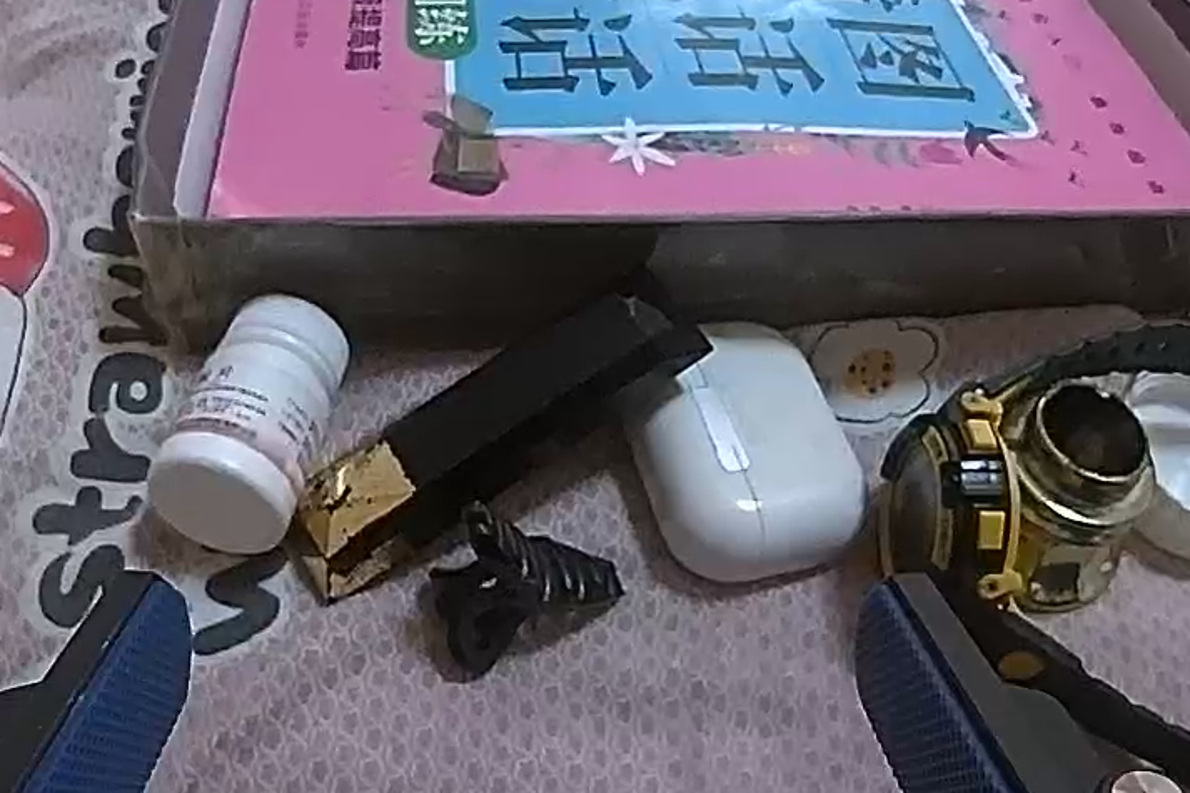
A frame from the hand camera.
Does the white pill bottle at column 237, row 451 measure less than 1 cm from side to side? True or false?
False.

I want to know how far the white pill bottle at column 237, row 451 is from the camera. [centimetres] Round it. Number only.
17

